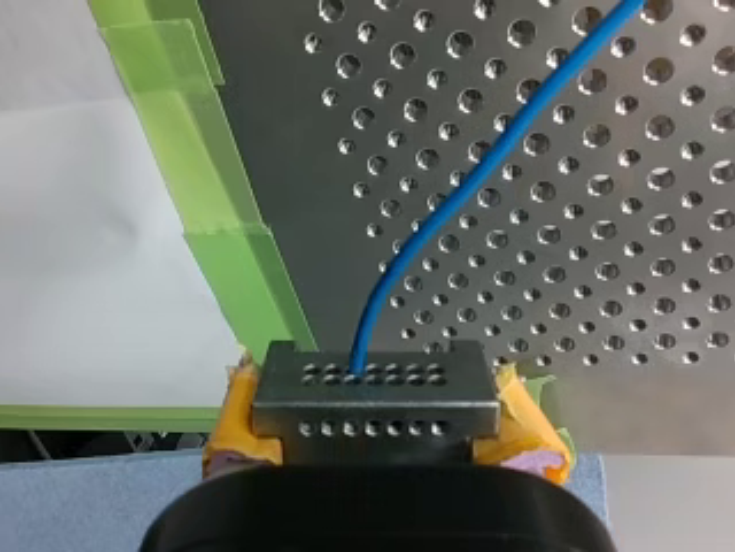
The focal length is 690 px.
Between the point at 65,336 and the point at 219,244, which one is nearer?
the point at 219,244

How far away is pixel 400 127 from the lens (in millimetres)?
261

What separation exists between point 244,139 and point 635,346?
189mm

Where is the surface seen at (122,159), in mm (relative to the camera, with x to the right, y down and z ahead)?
(-108, -51, 306)

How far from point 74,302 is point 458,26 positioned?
0.262 m

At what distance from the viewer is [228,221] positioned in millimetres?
312

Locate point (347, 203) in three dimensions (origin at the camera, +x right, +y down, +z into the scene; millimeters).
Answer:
(-8, -30, 290)

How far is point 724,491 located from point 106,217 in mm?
343

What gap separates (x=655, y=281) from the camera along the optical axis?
0.281 meters

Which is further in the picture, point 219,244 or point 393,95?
point 219,244

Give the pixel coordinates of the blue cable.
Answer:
[469, 182]

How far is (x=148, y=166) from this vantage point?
0.304 metres

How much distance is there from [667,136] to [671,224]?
0.125 ft

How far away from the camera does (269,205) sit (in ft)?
0.987

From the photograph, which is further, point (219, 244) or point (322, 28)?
point (219, 244)

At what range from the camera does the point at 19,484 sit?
459 mm

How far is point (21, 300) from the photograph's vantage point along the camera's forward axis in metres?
0.394

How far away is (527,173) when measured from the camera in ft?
0.862
